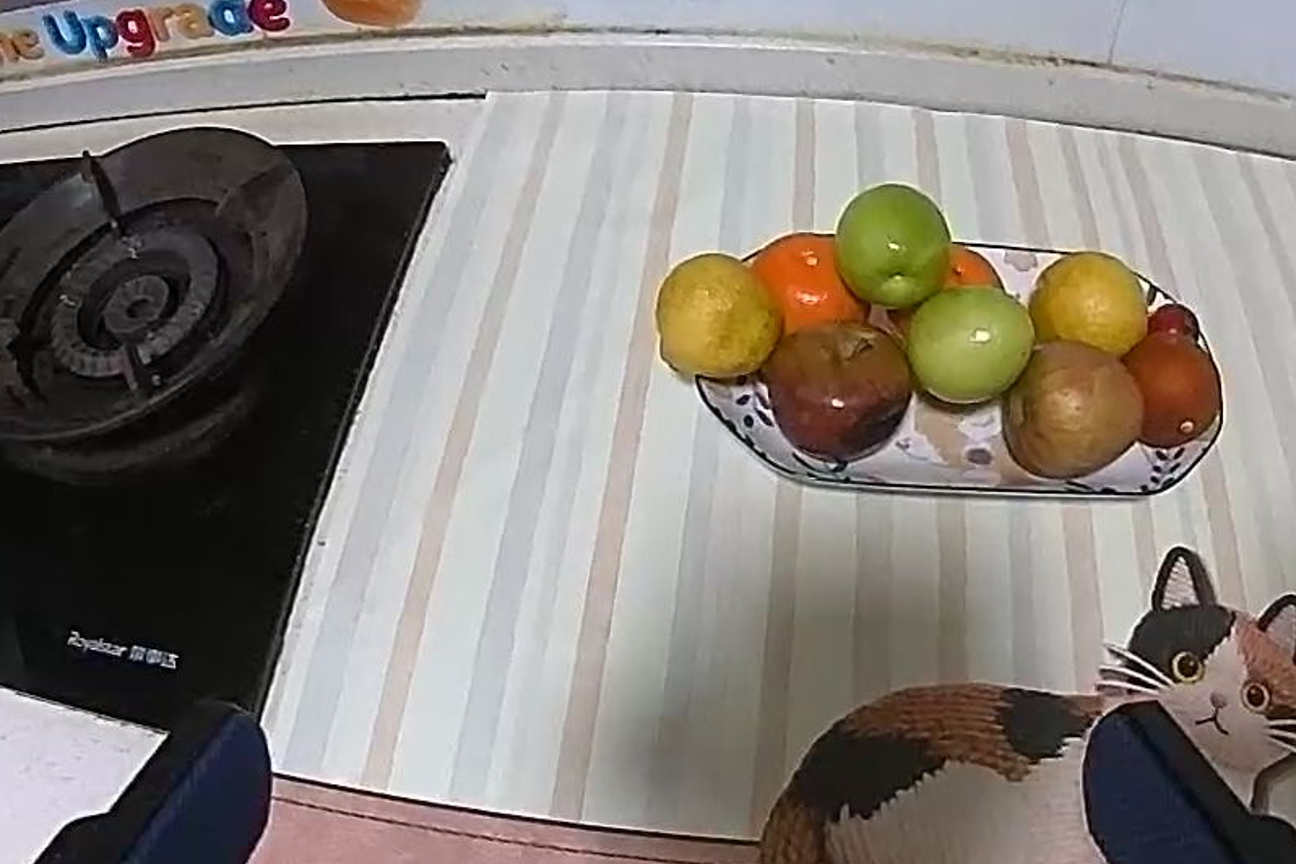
1. Which edge of the photo, right or left, is the brown pear nearer to?
A: right
B: left
A: right
2. If the image were rotated 180 degrees in its own plane, which side of the brown pear would the dark red apple be on, right or left?
A: left
B: right
B: right
